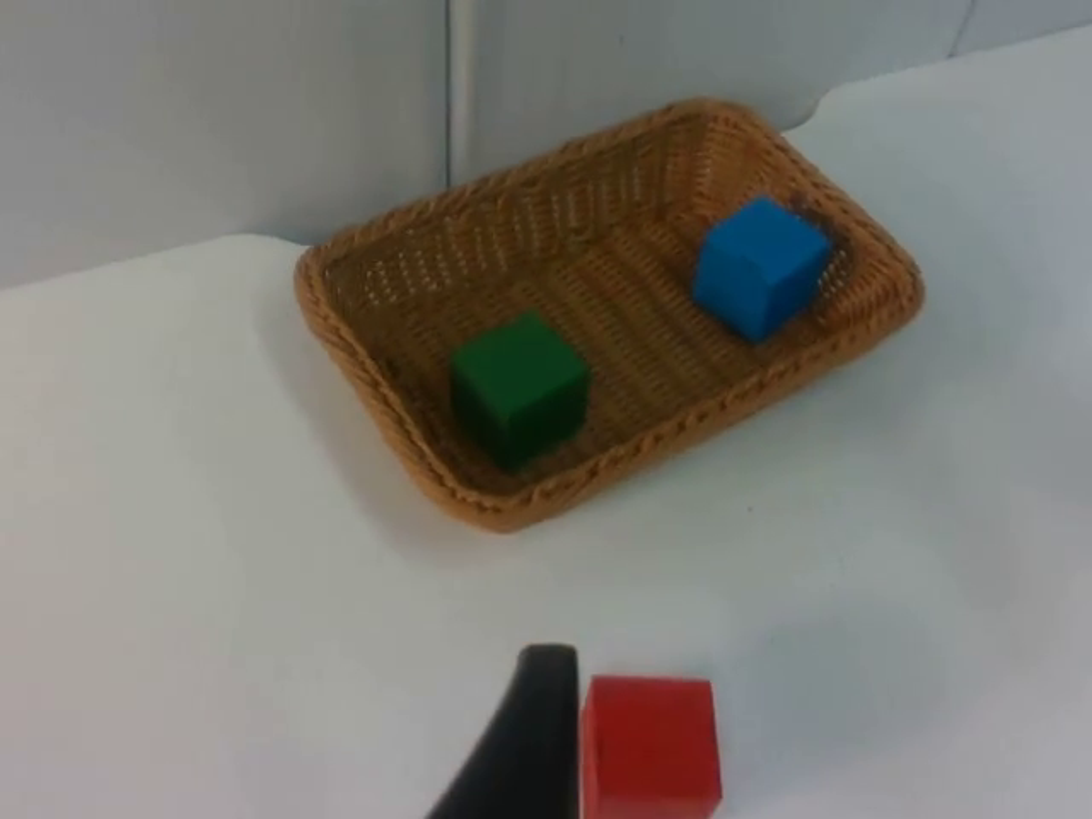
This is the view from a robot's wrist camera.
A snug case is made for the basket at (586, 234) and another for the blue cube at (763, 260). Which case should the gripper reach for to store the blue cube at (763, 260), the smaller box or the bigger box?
the smaller box
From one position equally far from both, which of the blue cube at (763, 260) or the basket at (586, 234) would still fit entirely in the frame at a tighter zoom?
the blue cube
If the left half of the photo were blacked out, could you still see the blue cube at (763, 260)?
yes
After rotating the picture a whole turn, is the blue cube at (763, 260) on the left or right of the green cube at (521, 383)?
right
